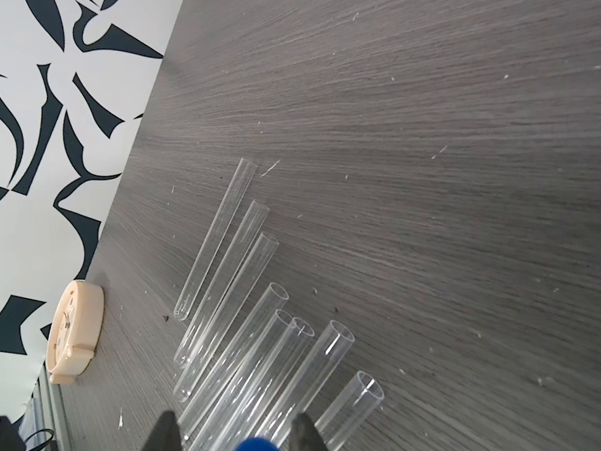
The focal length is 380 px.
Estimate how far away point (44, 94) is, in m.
0.643
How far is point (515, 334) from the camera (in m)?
0.149
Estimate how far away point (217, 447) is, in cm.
27.0
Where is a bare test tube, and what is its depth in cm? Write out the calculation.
Position in the image: (244, 173)
Opposite edges: (176, 318), (249, 161)
Span in pixels = sqrt((249 - 176)^2 + (318 - 161)^2) = 173 px
Actual span ≈ 16.1 cm
Depth = focal length * actual span / span in pixels = 380 * 16.1 / 173 = 35.4 cm
